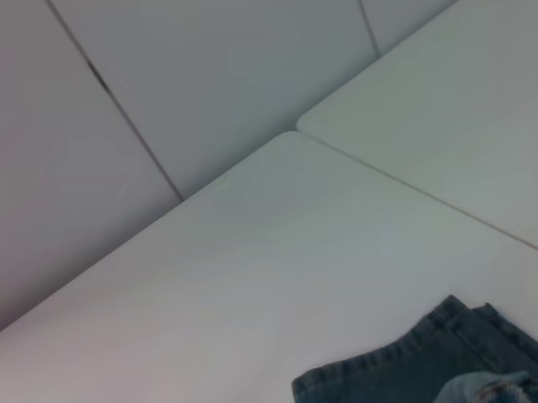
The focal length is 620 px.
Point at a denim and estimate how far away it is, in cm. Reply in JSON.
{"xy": [457, 340], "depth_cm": 53.2}
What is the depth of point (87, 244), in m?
0.82
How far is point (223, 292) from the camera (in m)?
0.69
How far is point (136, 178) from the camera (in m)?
0.82
